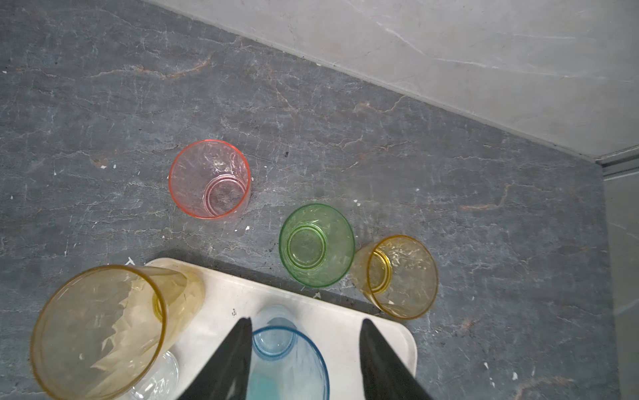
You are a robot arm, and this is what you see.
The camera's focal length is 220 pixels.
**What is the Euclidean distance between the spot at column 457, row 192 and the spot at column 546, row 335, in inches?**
9.6 in or so.

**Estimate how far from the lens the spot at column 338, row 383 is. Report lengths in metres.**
Its depth is about 0.296 m.

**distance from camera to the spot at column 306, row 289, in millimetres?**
Somewhere near 316 mm.

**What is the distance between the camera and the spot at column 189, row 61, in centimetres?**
36.0 cm from the camera.

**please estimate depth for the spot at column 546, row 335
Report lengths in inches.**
The camera is 13.9 in from the spot at column 546, row 335.

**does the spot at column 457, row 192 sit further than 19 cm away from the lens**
yes

